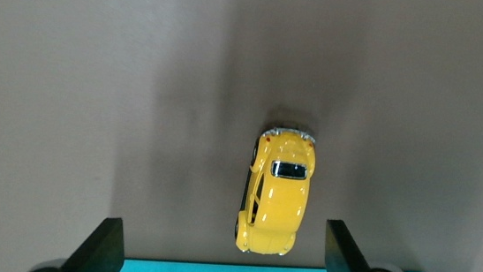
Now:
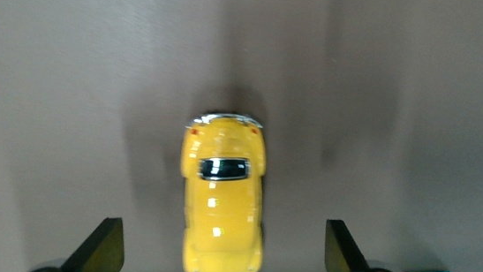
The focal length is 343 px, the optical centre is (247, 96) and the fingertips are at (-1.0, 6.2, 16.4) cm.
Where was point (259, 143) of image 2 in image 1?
[312, 154]
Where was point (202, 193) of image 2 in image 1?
[269, 186]
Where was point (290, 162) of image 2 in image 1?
[328, 172]
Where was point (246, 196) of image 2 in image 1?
[299, 193]
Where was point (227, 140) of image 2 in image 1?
[291, 149]
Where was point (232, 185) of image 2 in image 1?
[290, 183]
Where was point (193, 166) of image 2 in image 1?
[264, 165]
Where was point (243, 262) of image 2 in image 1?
[282, 242]
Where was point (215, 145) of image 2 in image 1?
[284, 152]
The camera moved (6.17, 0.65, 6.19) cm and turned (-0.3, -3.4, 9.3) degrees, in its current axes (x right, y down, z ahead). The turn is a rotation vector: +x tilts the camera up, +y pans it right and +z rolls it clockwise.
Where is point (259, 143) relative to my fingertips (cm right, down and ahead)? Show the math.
Same point in image 1: (312, 154)
Lens distortion: small
With the camera's turn undone = (312, 154) rotated by (0.3, 3.4, -9.3) degrees = (342, 140)
Disparity in x = 342 - 259 = 83 px
Pixels from centre = 342 - 247 = 95 px
Depth = (focal length * move right - pixels from centre * move ahead) / disparity = (343 * 6.17 - 95 * 6.19) / 83 = (2116.31 - 588.05) / 83 = 1528.26 / 83 = 18.4 cm
Right of the camera = (x - centre x) * depth / focal length = (259 - 247) * 18.4 / 343 = 0.6 cm
Down from the camera = (y - centre y) * depth / focal length = (143 - 96) * 18.4 / 343 = 2.5 cm
From the fingertips = (right, down, depth) - fingertips = (0.6, 2.5, 18.4) - (-1.0, 6.2, 16.4) = (1.6, -3.7, 2.0) cm
If I closed now, would that point be between the fingertips? no
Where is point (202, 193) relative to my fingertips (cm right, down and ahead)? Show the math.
Same point in image 1: (269, 186)
Lens distortion: small
With the camera's turn undone = (269, 186) rotated by (0.3, 3.4, -9.3) degrees = (304, 178)
Disparity in x = 304 - 202 = 102 px
Pixels from centre = 304 - 247 = 57 px
Depth = (focal length * move right - pixels from centre * move ahead) / disparity = (343 * 6.17 - 57 * 6.19) / 102 = (2116.31 - 352.83) / 102 = 1763.48 / 102 = 17.3 cm
Right of the camera = (x - centre x) * depth / focal length = (202 - 247) * 17.3 / 343 = -2.3 cm
Down from the camera = (y - centre y) * depth / focal length = (193 - 96) * 17.3 / 343 = 4.9 cm
From the fingertips = (right, down, depth) - fingertips = (-2.3, 4.9, 17.3) - (-1.0, 6.2, 16.4) = (-1.3, -1.3, 0.9) cm
If I closed now, would that point be between the fingertips? maybe
